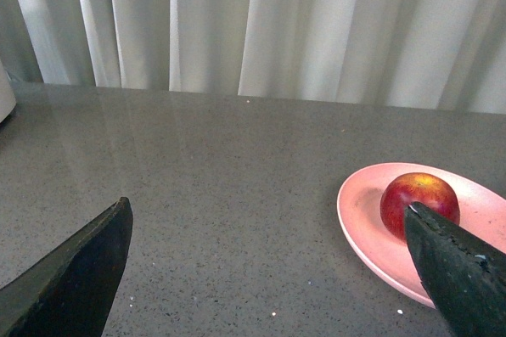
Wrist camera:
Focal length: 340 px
[request] what correction lines the end effector up with the plate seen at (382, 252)? horizontal and vertical
Give it in cm. Roughly is fine.
[reply] Right: 16 cm, down: 23 cm.
[request] Left/right offset of the apple with respect to the end effector (cm)? Roughly is fine.
[reply] Right: 19 cm.
[request] How far must the jaws travel forward to reach the level of the plate (cm)? Roughly is fine.
[reply] 19 cm.
[request] How far must the end effector move forward until its tips are level with the apple (cm)? Roughly is fine.
[reply] 22 cm.
